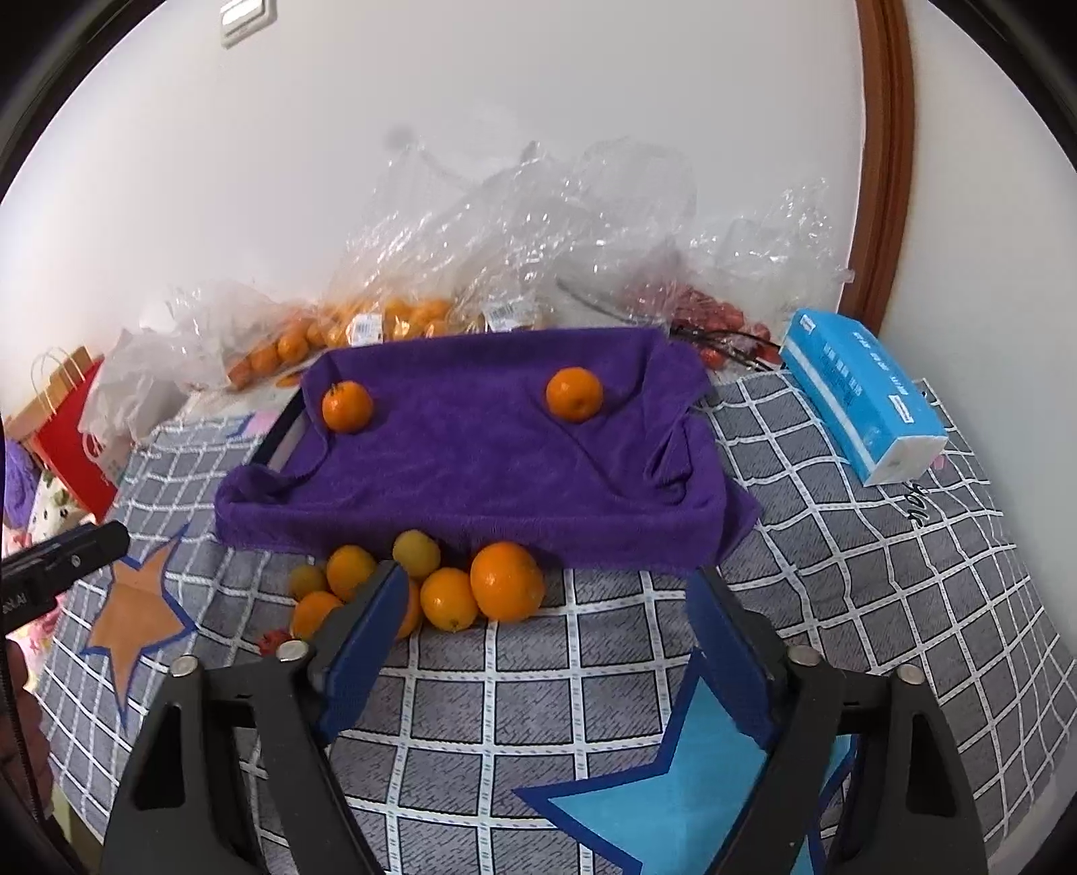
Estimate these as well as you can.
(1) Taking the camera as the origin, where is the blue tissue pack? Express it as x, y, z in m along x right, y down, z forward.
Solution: 0.228, -0.015, 0.203
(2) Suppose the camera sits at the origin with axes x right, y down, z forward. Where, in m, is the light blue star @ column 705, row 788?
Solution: 0.071, 0.147, 0.131
